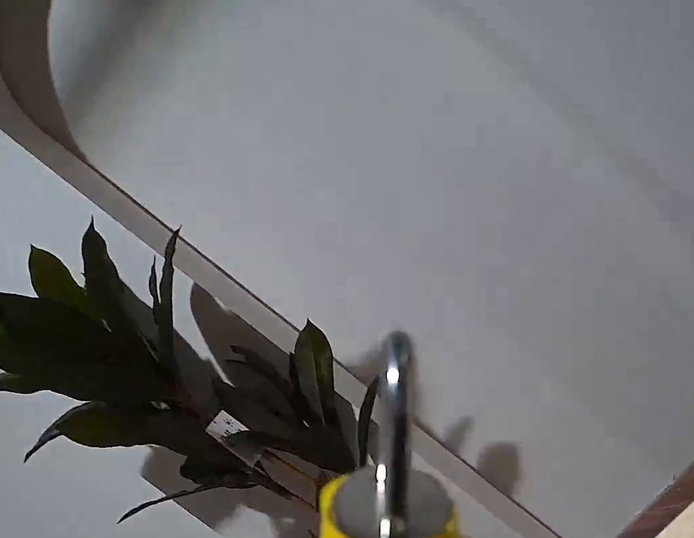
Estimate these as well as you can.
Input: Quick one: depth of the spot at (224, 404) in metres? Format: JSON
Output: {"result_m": 1.39}
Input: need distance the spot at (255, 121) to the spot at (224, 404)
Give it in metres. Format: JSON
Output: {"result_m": 0.68}
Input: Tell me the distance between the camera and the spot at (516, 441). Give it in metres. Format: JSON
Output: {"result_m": 1.62}
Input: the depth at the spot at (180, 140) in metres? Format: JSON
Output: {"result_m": 1.65}
